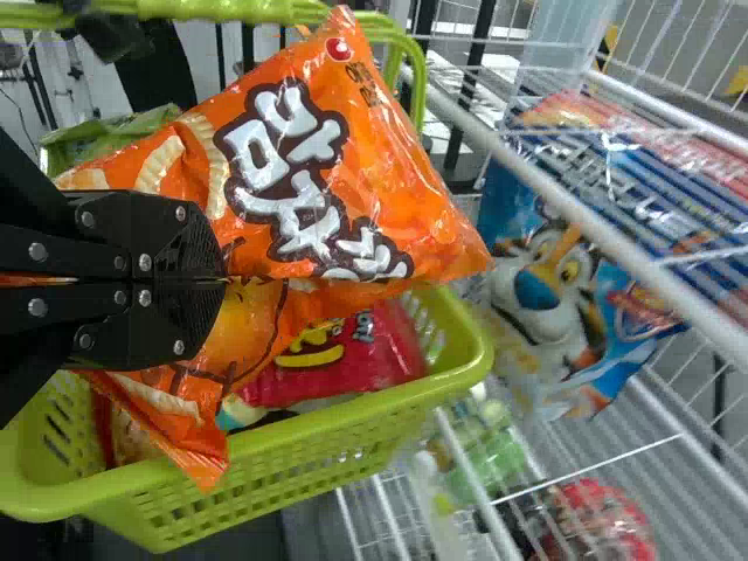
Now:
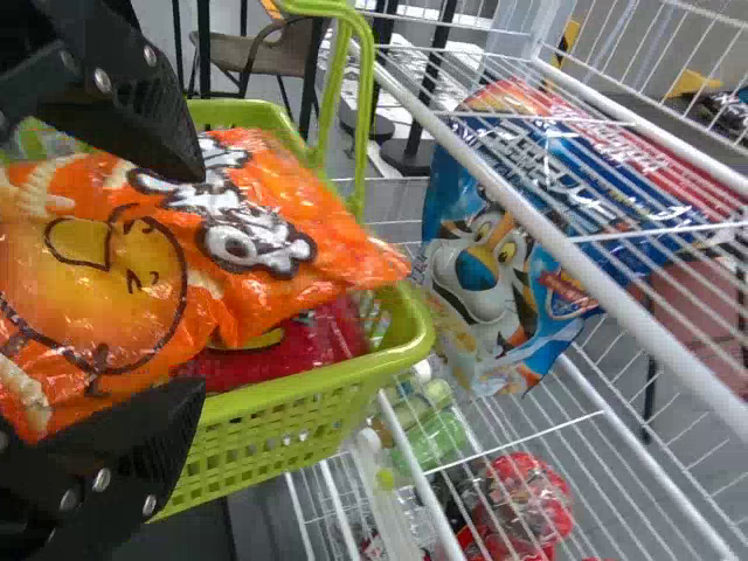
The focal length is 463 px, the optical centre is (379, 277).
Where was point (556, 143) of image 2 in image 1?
[620, 155]
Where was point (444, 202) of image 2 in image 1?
[499, 220]
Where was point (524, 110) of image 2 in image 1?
[582, 123]
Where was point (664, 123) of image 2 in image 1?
[722, 125]
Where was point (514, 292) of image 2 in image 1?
[580, 312]
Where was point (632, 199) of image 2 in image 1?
[708, 210]
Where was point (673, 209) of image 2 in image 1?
out of view
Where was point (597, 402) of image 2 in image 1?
[673, 426]
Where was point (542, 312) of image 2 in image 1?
[612, 333]
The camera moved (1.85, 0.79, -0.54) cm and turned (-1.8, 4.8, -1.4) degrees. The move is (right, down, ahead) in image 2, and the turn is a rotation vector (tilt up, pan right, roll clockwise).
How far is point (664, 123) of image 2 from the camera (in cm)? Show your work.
Same point in image 1: (722, 125)
Lens distortion: small
With the camera's turn undone = (722, 125) rotated by (1.8, -4.8, 1.4) degrees = (672, 125)
Shift in x = 672 − 664 = 8 px, too small to triangulate
Depth ≈ 118.8 cm
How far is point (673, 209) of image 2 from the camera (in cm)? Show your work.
Same point in image 1: out of view, so can't triangulate
Depth ≈ 39.0 cm
